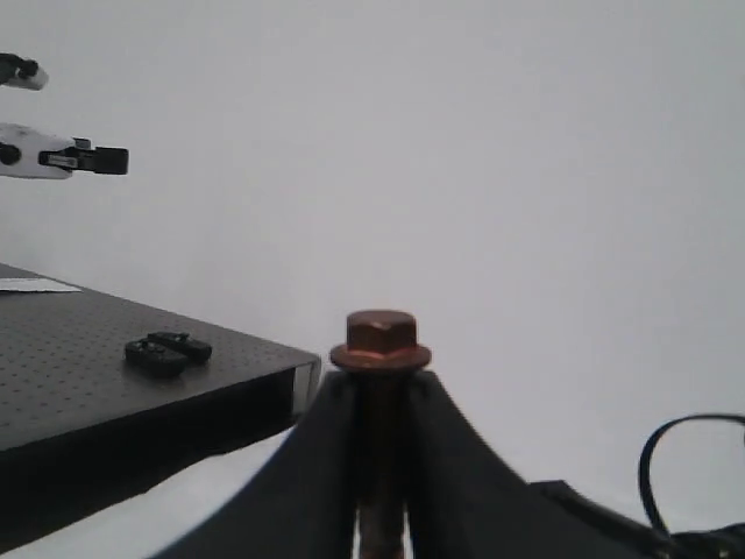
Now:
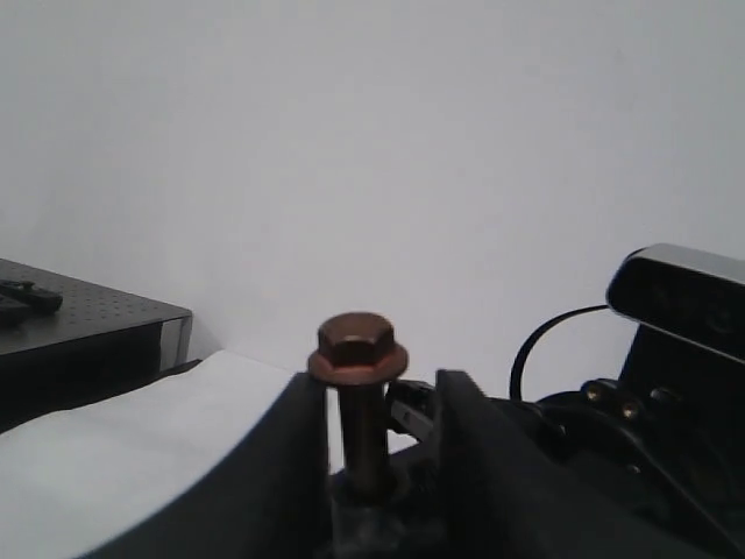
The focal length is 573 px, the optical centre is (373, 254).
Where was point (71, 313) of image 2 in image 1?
[219, 361]
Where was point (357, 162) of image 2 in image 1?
[473, 214]
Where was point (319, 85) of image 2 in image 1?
[434, 143]
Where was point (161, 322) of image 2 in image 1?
[294, 367]
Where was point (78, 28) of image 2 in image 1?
[220, 106]
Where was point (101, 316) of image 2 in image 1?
[244, 363]
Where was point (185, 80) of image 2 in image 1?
[312, 146]
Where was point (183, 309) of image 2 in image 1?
[312, 354]
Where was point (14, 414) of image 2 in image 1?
[176, 455]
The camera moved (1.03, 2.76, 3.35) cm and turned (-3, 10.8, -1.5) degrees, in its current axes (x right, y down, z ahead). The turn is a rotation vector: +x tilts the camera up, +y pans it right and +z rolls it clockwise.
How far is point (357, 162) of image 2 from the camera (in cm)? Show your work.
In image 1: (473, 214)
Lens distortion: small
Corrected for the turn = (473, 214) rotated by (3, -10.8, 1.5) degrees = (366, 186)
Shift in y = 186 - 162 = 24 px
Pixels from centre = 186 - 254 = -68 px
Depth = (focal length * move down - pixels from centre * move ahead) / shift = (573 * 2.76 - (-68) * 3.35) / 24 = (1581.48 - (-227.8)) / 24 = 1809.28 / 24 = 75.4 cm
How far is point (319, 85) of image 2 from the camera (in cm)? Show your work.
In image 1: (434, 143)
Lens distortion: small
Corrected for the turn = (434, 143) rotated by (3, -10.8, 1.5) degrees = (329, 112)
Shift in y = 112 - 85 = 27 px
Pixels from centre = 112 - 254 = -142 px
Depth = (focal length * move down - pixels from centre * move ahead) / shift = (573 * 2.76 - (-142) * 3.35) / 27 = (1581.48 - (-475.7)) / 27 = 2057.18 / 27 = 76.2 cm
